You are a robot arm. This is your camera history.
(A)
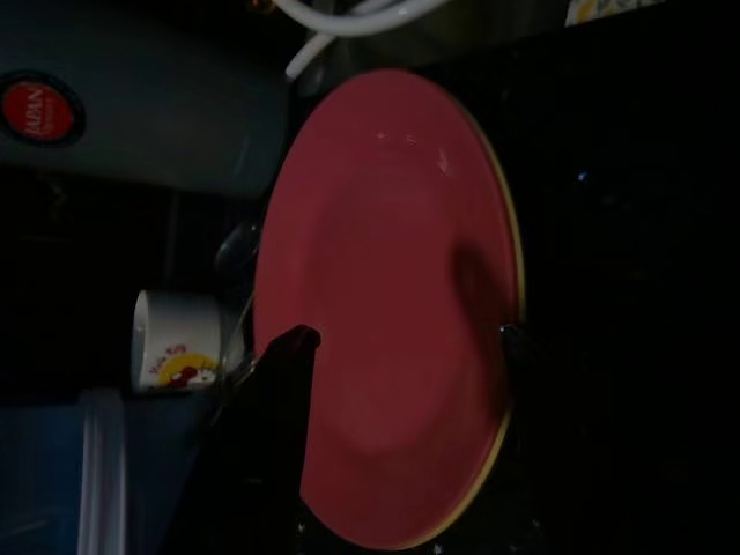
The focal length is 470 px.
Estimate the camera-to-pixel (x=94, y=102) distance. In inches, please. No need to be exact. Approx. 11 inches
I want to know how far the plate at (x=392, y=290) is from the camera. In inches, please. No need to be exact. Approx. 8 inches
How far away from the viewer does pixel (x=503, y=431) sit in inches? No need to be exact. Approx. 5 inches
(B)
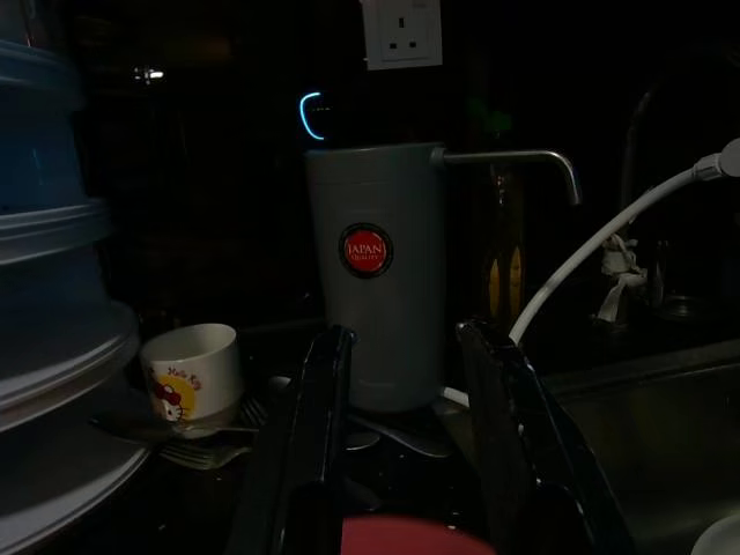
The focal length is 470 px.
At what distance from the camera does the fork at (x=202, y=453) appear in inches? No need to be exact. Approx. 15 inches
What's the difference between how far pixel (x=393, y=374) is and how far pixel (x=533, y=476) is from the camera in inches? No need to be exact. Approx. 14 inches
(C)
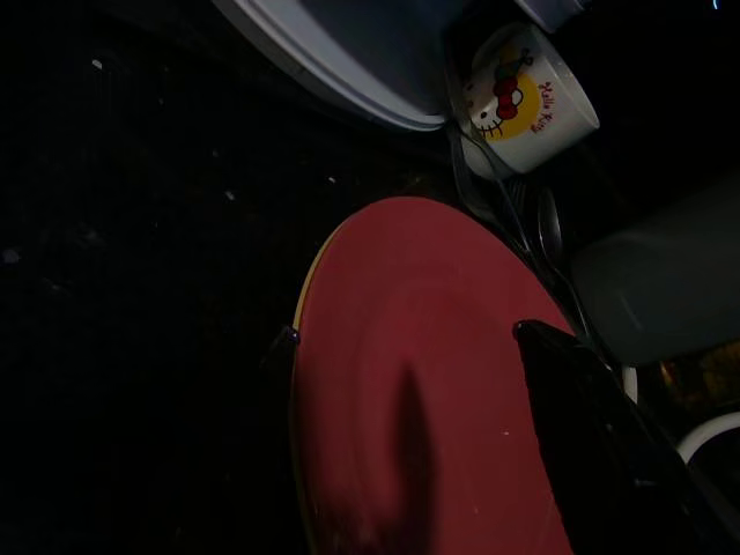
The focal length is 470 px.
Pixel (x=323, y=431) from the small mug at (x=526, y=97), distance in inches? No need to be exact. Approx. 10 inches
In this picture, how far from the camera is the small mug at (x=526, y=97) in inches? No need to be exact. Approx. 11 inches
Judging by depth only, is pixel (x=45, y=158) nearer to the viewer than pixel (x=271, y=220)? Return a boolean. True
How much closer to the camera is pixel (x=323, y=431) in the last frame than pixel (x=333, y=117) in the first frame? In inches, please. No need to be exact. 3 inches
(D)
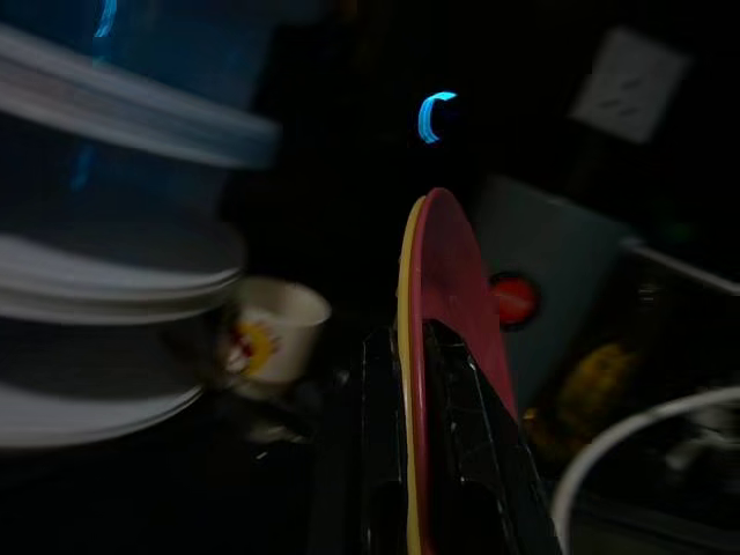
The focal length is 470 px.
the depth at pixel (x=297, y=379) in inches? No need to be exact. Approx. 16 inches
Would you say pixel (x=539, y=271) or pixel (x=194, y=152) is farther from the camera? Pixel (x=539, y=271)
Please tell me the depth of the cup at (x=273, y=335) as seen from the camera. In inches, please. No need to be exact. Approx. 14 inches
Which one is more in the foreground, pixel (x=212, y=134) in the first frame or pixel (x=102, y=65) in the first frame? Pixel (x=102, y=65) in the first frame
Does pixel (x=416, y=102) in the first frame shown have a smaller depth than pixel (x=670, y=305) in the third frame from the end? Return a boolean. True
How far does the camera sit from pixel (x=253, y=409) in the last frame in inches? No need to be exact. Approx. 15 inches
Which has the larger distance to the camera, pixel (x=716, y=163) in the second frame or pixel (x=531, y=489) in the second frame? Pixel (x=716, y=163) in the second frame
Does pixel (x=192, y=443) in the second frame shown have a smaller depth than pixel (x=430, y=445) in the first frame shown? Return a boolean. False
